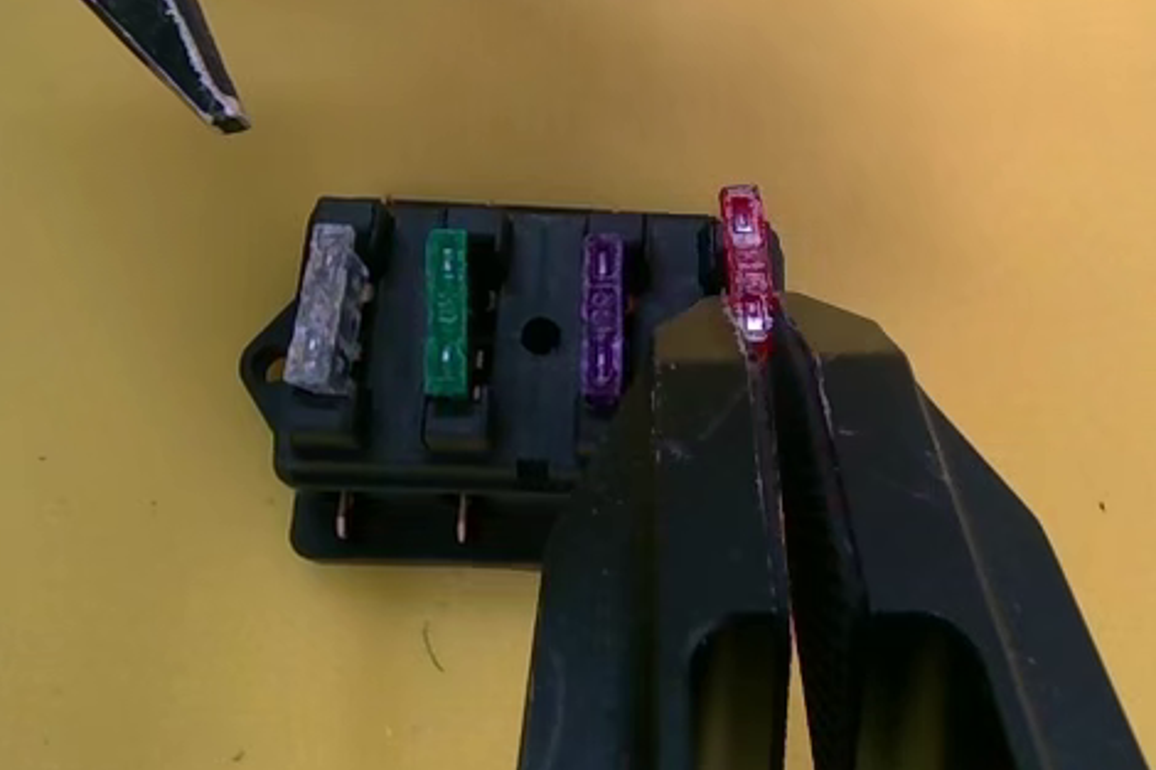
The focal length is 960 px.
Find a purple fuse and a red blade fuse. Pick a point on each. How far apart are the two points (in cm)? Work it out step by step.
Purple fuse: pixel (606, 247), depth ≈ 13.2 cm
Red blade fuse: pixel (748, 264), depth ≈ 11.0 cm
Gap in the image plane ≈ 1.8 cm
Depth gap = 13.2 - 11.0 = 2.2 cm
Straight-line distance = sqrt(gap in the image plane^2 + depth gap^2) = sqrt(1.8^2 + 2.2^2) = 2.8 cm
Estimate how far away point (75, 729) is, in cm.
12.4
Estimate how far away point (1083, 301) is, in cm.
15.7
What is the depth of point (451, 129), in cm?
16.2
